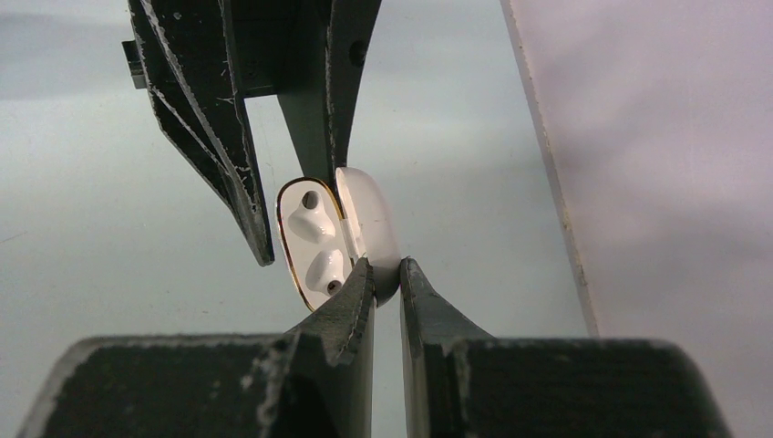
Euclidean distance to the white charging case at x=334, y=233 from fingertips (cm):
2.4
